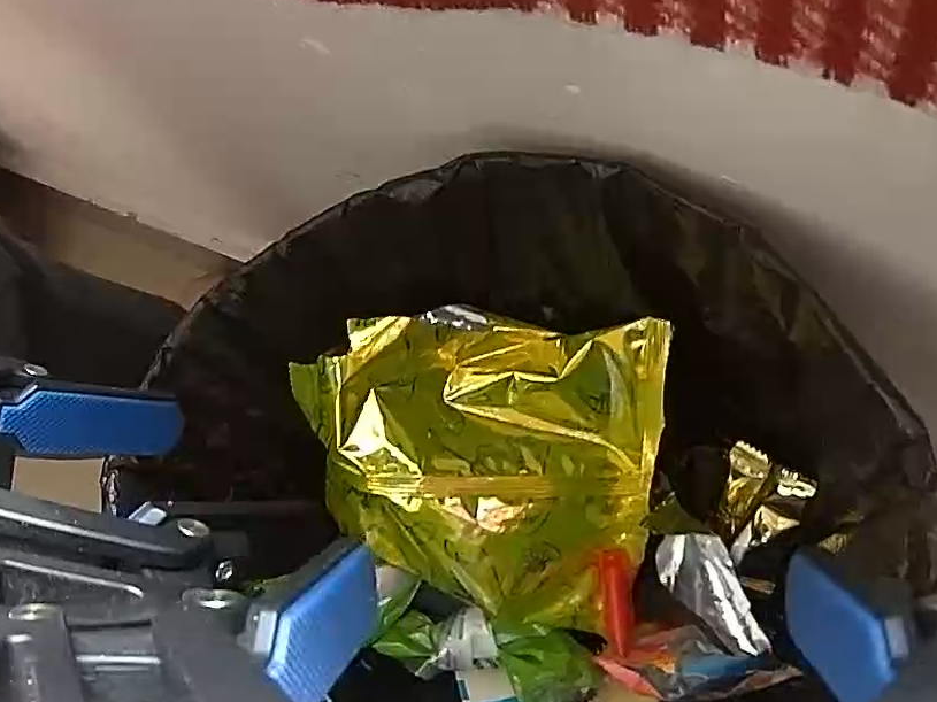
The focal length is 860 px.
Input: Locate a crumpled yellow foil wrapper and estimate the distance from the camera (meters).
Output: <484, 457>, 0.339 metres
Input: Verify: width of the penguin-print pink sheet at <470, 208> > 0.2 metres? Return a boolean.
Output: This photo doesn't show any penguin-print pink sheet.
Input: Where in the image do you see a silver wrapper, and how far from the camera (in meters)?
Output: <708, 584>, 0.348 metres
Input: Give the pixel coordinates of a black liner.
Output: <783, 331>
